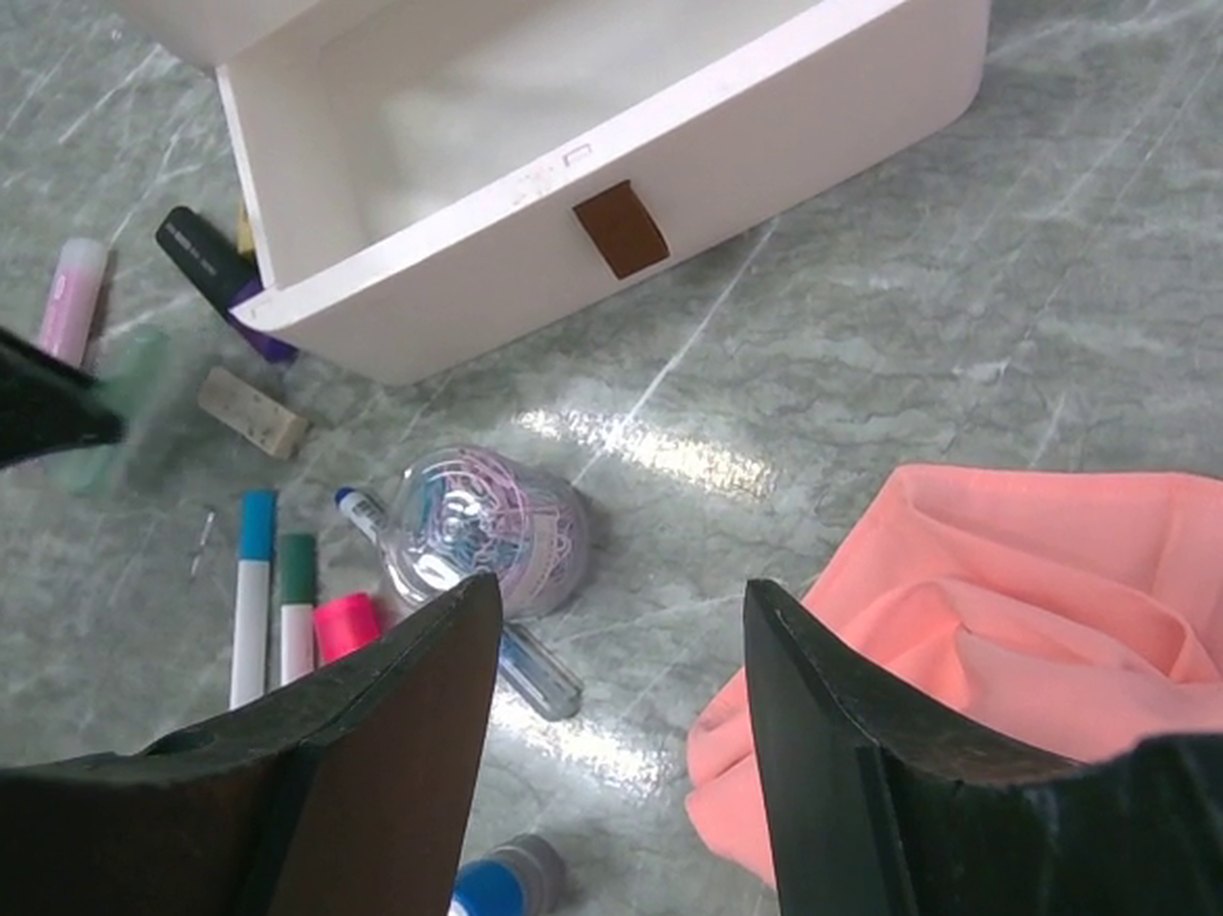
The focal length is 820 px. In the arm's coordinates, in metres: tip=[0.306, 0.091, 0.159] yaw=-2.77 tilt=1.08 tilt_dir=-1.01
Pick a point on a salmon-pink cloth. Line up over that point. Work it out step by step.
Salmon-pink cloth: at (1086, 614)
Where the gripper would land: (775, 618)
Gap right in the image ≈ 0.097 m
Gap up in the image ≈ 0.000 m
Image right, in the arm's axes = (cos(yaw), sin(yaw)) = (cos(-2.77), sin(-2.77)) = (-0.932, -0.363)
Image up, in the arm's axes = (-sin(yaw), cos(yaw)) = (0.363, -0.932)
Move = gap right × image right + gap up × image up = 0.097 × (-0.932, -0.363) + 0.000 × (0.363, -0.932) = (-0.090, -0.035) m
Goal = tip + move = (0.306, 0.091) + (-0.090, -0.035) = (0.216, 0.056) m
Distance to move = √((-0.090)² + (-0.035)²) = 0.097 m
Lined up before moving (within 0.02 m)? 0.097 ≥ 0.02, so no
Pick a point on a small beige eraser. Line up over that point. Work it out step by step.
Small beige eraser: at (228, 399)
Where the gripper would land: (775, 618)
Gap right in the image ≈ -0.240 m
Gap up in the image ≈ 0.097 m
Image right, in the arm's axes = (cos(yaw), sin(yaw)) = (cos(-2.77), sin(-2.77)) = (-0.932, -0.363)
Image up, in the arm's axes = (-sin(yaw), cos(yaw)) = (0.363, -0.932)
Move = gap right × image right + gap up × image up = -0.240 × (-0.932, -0.363) + 0.097 × (0.363, -0.932) = (0.259, -0.003) m
Goal = tip + move = (0.306, 0.091) + (0.259, -0.003) = (0.565, 0.088) m
Distance to move = √(0.259² + (-0.003)²) = 0.259 m
Lined up before moving (within 0.02 m)? 0.259 ≥ 0.02, so no
